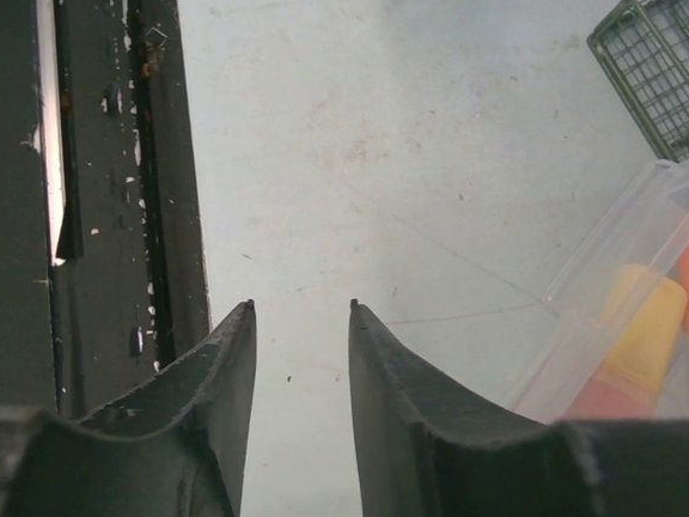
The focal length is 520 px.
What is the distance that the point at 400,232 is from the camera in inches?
13.09

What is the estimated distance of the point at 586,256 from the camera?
1.128ft

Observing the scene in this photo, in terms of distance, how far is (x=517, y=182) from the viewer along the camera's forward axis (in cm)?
34.7

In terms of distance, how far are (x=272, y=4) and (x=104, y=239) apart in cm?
19.4

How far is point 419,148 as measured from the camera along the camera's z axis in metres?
0.34

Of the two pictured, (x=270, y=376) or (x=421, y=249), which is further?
(x=421, y=249)

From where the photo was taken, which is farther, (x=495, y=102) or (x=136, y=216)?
(x=495, y=102)

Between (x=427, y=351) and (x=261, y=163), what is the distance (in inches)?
6.22

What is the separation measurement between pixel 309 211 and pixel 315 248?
0.02 meters

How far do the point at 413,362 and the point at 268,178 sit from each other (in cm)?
24.6

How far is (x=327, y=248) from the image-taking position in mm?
326

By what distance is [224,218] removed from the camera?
32.1 centimetres

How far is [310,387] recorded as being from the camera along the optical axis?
311 mm

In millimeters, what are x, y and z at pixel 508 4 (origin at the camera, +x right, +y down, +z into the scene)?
(114, -178, 367)

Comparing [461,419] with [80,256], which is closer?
[461,419]

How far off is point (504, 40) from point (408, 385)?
0.34 meters

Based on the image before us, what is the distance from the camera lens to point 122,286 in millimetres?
305

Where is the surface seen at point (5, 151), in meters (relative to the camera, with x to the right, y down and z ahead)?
(-0.213, -0.067, 0.307)

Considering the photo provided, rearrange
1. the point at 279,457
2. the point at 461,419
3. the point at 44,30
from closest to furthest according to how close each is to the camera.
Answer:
1. the point at 461,419
2. the point at 279,457
3. the point at 44,30

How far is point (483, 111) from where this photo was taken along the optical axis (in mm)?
352

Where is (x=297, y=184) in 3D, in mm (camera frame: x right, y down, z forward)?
(-31, -47, 330)

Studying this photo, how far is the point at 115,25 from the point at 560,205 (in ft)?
1.04

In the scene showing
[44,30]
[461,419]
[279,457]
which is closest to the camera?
[461,419]
